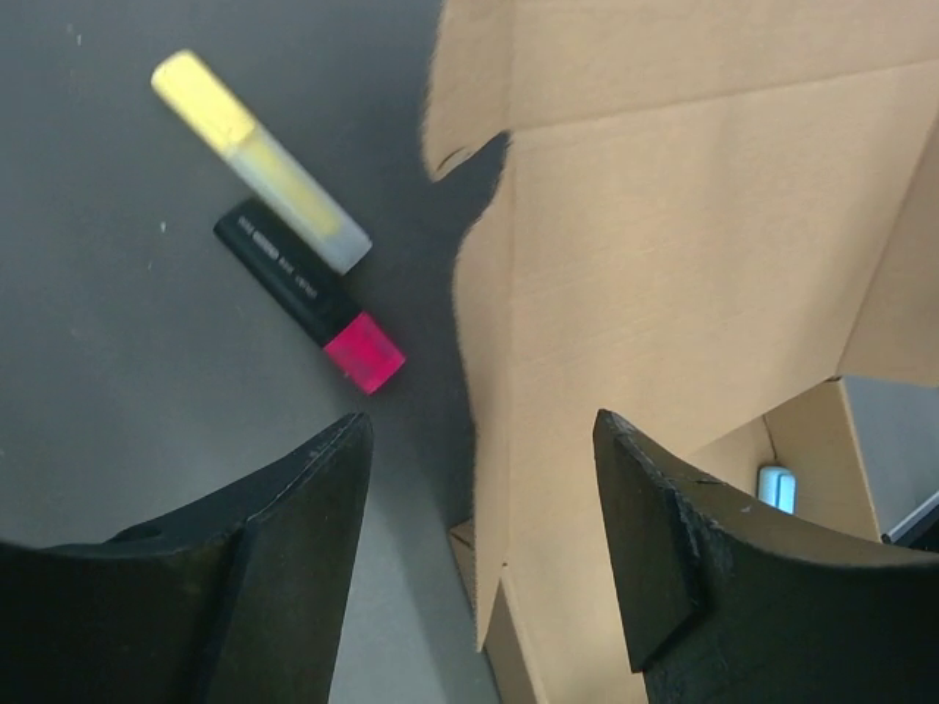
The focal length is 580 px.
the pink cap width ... 31 mm
